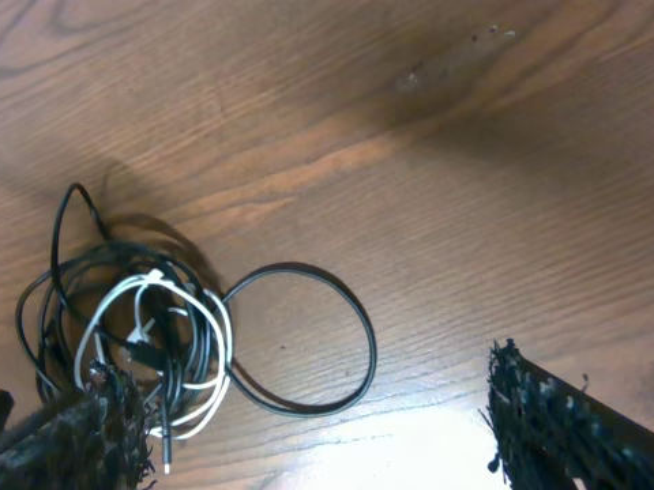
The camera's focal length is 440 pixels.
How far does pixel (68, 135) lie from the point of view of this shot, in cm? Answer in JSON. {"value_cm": 37.6}
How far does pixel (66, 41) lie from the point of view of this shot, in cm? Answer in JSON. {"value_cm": 38.4}
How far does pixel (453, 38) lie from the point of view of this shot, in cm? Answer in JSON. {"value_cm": 30.9}
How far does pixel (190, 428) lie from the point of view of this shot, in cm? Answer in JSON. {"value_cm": 33.2}
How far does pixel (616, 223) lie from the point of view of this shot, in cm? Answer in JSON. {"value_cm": 27.9}
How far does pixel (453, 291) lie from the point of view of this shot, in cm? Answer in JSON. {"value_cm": 29.7}
